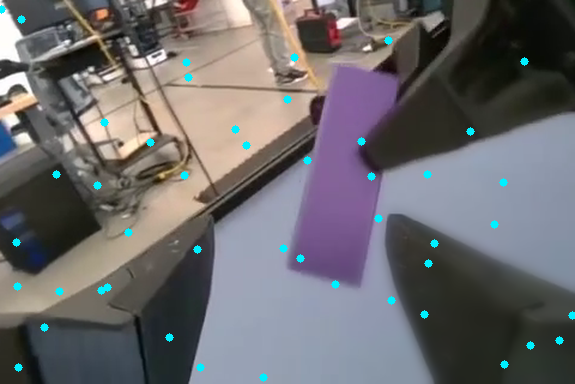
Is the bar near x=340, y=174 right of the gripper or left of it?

right

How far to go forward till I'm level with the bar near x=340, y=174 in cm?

3.1 cm

